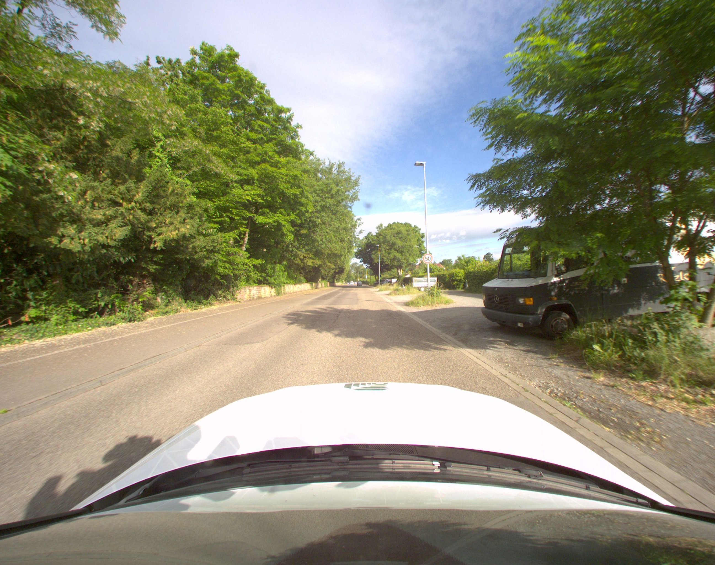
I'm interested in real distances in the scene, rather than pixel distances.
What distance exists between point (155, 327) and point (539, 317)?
988 cm

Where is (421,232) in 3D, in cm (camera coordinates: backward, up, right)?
(-6471, 1146, 1419)

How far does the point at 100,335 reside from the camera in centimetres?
624

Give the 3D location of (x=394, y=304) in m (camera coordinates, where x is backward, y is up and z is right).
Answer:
(-15.40, -1.36, 1.85)

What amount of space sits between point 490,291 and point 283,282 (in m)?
27.3

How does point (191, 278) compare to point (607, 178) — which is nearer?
point (607, 178)

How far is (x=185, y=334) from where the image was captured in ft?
21.6

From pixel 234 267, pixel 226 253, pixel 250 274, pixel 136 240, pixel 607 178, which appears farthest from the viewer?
pixel 250 274

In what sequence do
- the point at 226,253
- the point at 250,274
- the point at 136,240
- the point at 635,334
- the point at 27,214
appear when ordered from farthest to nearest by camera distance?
the point at 250,274 > the point at 226,253 > the point at 136,240 > the point at 27,214 > the point at 635,334

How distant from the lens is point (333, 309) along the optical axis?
12.9 m

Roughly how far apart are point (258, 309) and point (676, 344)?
1255cm

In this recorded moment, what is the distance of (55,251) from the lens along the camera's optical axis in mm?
8224

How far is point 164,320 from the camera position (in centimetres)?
864

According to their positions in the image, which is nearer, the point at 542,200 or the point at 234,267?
the point at 542,200

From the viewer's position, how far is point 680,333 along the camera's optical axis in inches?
148

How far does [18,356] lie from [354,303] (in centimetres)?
1317

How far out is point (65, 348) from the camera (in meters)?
5.14

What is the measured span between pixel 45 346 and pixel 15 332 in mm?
2357

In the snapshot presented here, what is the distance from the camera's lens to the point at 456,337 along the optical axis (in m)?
6.37

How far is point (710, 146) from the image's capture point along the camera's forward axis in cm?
277

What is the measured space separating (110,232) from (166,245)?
645cm

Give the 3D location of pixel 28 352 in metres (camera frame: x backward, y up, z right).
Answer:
(-4.75, -1.26, -5.94)

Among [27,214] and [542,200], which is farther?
[27,214]
